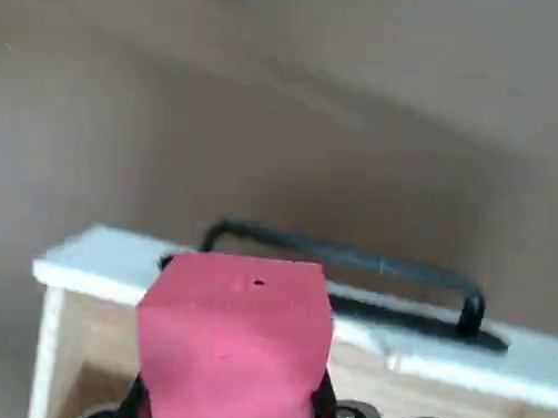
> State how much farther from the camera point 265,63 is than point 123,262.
About 10.4 cm
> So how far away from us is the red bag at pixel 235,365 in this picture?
About 12.3 cm
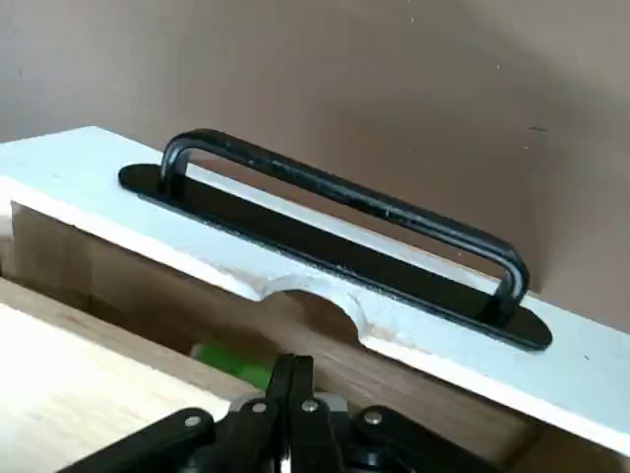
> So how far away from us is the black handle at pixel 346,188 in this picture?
About 14.7 cm
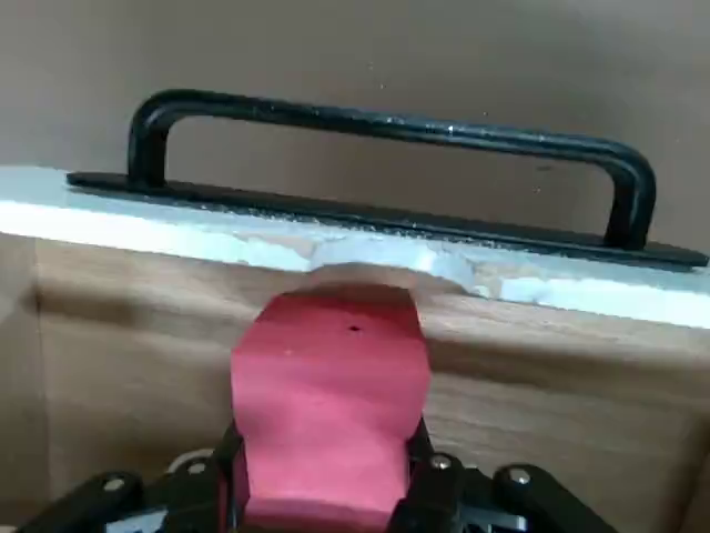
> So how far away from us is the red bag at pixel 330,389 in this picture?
About 12.9 cm
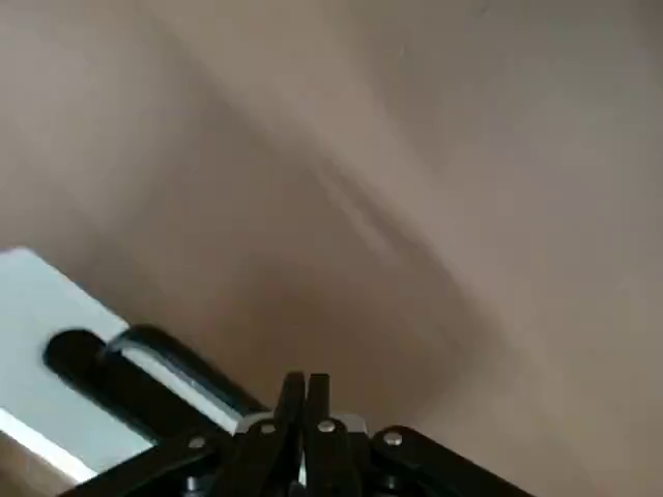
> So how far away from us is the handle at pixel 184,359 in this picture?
About 17.4 cm
